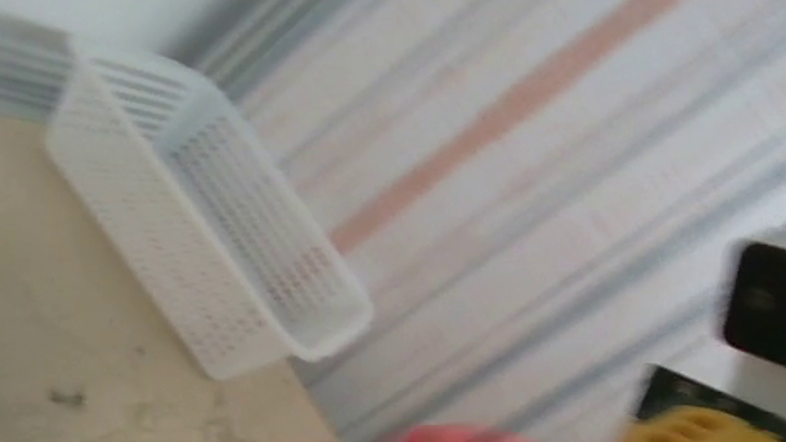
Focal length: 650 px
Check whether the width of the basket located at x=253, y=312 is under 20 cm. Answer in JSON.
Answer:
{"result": false}
